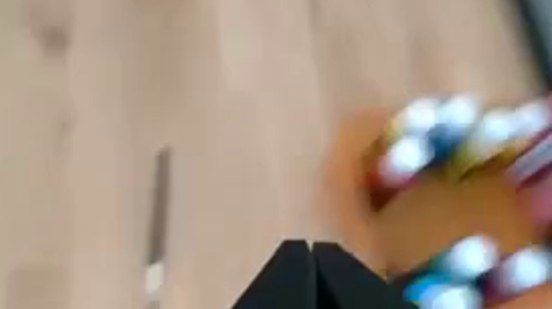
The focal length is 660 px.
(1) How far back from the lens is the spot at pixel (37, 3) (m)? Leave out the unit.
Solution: 0.617
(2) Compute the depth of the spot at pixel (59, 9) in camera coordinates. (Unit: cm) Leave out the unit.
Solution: 61.9
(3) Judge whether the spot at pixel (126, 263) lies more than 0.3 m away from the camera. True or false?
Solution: True.
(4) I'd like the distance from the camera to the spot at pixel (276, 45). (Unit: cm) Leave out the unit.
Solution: 66.4
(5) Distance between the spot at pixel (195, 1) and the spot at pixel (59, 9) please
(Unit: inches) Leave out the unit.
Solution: 5.2
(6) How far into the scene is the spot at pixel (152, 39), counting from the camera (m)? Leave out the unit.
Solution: 0.630
